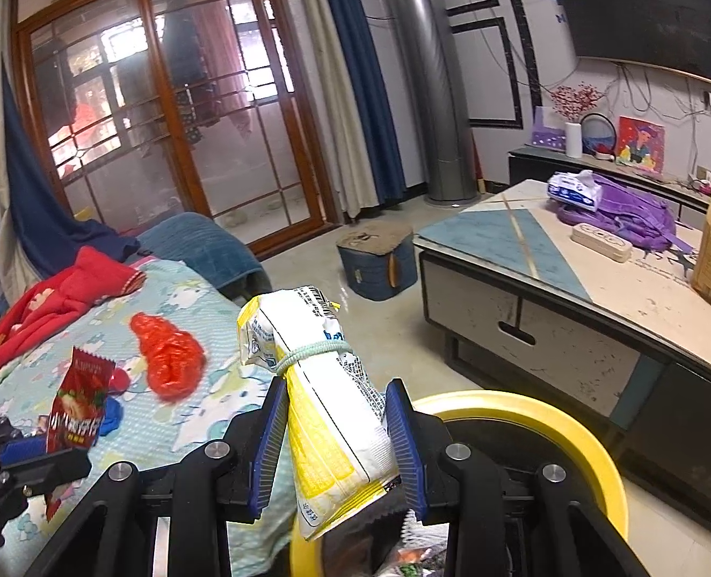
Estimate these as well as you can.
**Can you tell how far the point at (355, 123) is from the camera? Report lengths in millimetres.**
1839 millimetres

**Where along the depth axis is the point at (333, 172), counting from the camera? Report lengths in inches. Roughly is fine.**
82 inches

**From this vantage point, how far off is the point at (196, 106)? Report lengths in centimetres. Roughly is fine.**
157 centimetres

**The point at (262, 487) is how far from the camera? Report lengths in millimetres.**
68 millimetres

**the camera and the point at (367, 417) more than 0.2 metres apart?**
nope

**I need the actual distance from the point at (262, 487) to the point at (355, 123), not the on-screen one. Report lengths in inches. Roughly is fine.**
81 inches

